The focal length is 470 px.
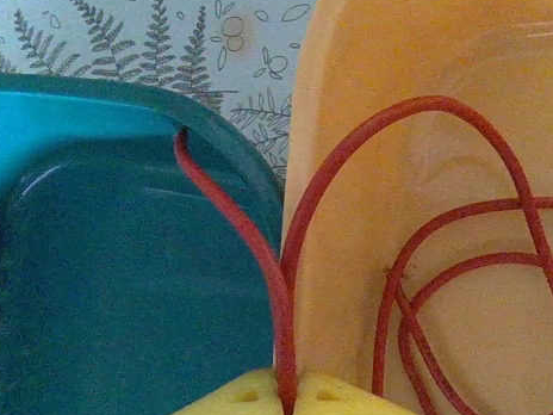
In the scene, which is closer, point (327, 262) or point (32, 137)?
point (327, 262)

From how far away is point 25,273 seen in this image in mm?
198

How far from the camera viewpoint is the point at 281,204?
9.4 cm

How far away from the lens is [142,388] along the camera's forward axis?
0.176 m

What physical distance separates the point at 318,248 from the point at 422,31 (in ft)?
0.216

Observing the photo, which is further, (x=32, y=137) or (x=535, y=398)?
(x=32, y=137)

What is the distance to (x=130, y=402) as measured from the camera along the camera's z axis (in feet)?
0.585

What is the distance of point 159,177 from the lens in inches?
6.93

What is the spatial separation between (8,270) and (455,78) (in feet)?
0.627

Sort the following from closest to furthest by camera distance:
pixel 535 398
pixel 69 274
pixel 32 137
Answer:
pixel 535 398, pixel 32 137, pixel 69 274

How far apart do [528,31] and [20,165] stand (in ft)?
0.601

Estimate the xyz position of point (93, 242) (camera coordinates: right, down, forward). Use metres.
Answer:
(-0.073, 0.014, 0.187)

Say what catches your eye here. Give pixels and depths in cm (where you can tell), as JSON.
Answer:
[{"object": "orange tray", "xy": [516, 42], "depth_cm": 13.4}, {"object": "teal tray", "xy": [39, 292], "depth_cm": 19.5}, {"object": "red cable", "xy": [434, 101]}]

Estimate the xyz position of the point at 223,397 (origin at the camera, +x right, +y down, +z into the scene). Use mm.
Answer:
(-9, 32, 78)

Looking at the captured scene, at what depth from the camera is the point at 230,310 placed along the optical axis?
0.538 feet

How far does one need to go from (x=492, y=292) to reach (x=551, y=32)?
7.6cm

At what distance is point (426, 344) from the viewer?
0.140 metres

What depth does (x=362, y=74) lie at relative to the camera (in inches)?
4.12
